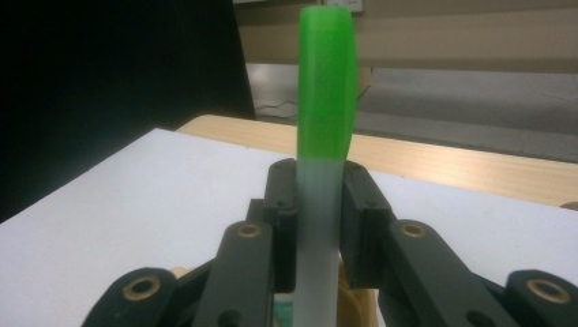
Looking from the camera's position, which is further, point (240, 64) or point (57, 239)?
point (240, 64)

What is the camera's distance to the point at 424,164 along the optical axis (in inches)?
13.35

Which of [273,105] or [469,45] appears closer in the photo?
[469,45]

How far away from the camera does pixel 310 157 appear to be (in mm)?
83

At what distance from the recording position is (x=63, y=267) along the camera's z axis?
0.27 meters

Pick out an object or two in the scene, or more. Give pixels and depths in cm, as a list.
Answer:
- marker (326, 136): 8.1 cm

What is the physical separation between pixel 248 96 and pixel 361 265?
1312 mm

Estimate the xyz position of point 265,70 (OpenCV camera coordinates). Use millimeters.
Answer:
(-196, -787, 2495)

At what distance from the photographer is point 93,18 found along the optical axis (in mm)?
747

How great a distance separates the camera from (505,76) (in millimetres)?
1948

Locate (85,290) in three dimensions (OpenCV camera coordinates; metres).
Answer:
(-0.169, 0.106, 0.244)

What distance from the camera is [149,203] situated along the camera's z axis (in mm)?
327

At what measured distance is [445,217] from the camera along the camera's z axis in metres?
0.25

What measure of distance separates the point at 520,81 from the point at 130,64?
2.19 meters

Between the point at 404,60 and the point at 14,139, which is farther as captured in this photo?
the point at 404,60

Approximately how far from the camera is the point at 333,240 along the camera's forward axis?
0.09 m

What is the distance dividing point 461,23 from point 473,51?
13.4cm

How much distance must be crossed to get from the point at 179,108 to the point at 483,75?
2019 mm
